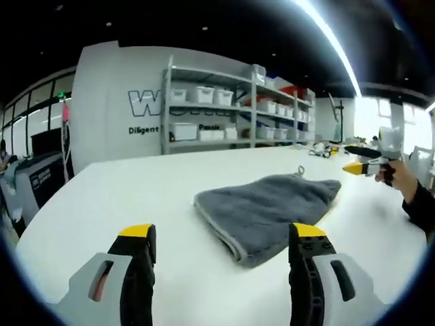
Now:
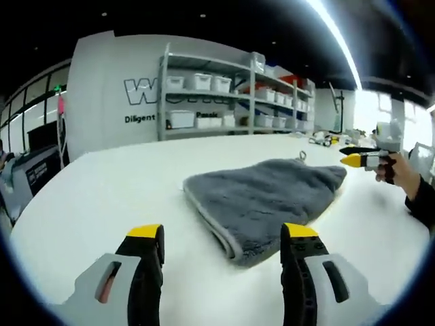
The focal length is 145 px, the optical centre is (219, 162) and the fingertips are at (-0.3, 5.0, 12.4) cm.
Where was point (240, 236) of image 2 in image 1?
[245, 243]
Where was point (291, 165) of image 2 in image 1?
[289, 180]
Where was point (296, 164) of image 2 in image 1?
[294, 179]
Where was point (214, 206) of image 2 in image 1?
[222, 219]
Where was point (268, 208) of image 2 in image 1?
[267, 220]
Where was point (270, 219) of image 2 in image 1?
[269, 229]
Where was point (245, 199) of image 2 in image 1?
[248, 212]
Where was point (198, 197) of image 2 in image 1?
[208, 211]
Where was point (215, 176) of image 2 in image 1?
[222, 193]
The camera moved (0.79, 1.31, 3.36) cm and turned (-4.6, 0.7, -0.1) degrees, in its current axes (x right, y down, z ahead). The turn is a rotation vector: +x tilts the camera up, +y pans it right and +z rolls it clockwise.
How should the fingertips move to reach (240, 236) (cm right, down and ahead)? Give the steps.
Match in image 1: (245, 243)
Lens distortion: too large to triangulate
Depth by eye ≈ 11.9 cm
Right of the camera ≈ 1.9 cm
Down from the camera ≈ 6.8 cm
Offset = (right, down, depth) - fingertips = (1.9, 6.8, 11.9) - (-0.3, 5.0, 12.4) = (2.2, 1.8, -0.5) cm
If I closed now, would that point be between the fingertips? maybe
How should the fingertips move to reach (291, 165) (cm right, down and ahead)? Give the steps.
Match in image 1: (289, 180)
Lens distortion: small
With the camera's turn undone = (289, 180) rotated by (4.6, -0.7, 0.1) degrees = (286, 168)
Shift in x = 286 - 291 = -5 px, too small to triangulate
Depth by eye ≈ 27.7 cm
Right of the camera ≈ 15.2 cm
Down from the camera ≈ 0.6 cm
Offset = (right, down, depth) - fingertips = (15.2, 0.6, 27.7) - (-0.3, 5.0, 12.4) = (15.5, -4.4, 15.3) cm
If I closed now, would that point be between the fingertips? no
